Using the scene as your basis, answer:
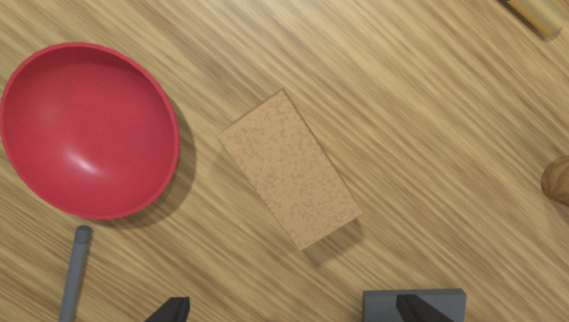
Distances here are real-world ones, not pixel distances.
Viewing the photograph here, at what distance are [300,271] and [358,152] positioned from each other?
0.125 meters

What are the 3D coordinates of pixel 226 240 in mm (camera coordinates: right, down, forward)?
(-54, 74, 302)

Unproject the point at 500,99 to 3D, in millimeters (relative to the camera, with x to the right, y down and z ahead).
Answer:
(178, -51, 272)

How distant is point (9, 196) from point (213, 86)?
0.702 ft

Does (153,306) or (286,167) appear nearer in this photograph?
(286,167)

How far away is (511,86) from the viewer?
0.883 feet

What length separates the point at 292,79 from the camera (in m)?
0.267

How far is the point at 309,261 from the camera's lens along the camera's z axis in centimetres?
30.7

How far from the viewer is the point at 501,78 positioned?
0.268 metres

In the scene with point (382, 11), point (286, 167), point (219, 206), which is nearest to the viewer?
point (286, 167)

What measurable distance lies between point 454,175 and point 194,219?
0.234 metres

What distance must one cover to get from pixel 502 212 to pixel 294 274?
0.647 ft

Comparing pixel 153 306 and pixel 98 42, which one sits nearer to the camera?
pixel 98 42

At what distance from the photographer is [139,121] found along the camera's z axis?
27.1 centimetres

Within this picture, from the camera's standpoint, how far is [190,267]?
1.013ft

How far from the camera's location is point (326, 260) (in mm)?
307

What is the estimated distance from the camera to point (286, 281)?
0.312m
